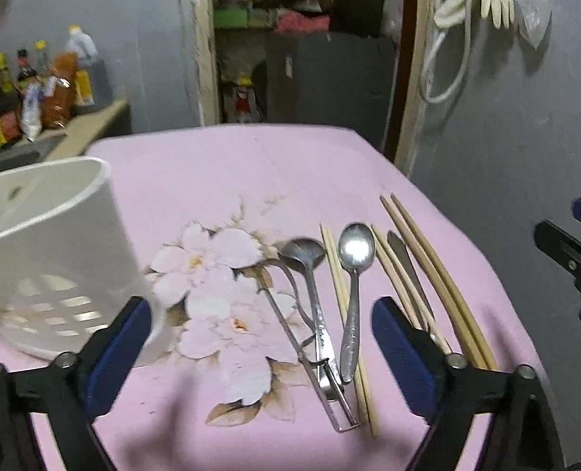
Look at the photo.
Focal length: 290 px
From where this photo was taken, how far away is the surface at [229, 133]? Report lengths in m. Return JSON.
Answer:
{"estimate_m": 0.423}
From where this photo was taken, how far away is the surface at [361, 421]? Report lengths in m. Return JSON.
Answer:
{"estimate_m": 0.150}
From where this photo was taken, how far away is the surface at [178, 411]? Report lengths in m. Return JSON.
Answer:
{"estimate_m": 0.144}
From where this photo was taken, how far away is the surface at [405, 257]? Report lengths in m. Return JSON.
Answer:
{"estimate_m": 0.253}
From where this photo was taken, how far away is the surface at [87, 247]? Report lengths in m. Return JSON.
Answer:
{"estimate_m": 0.107}
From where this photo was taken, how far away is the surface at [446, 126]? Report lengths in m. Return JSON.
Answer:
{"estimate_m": 0.891}
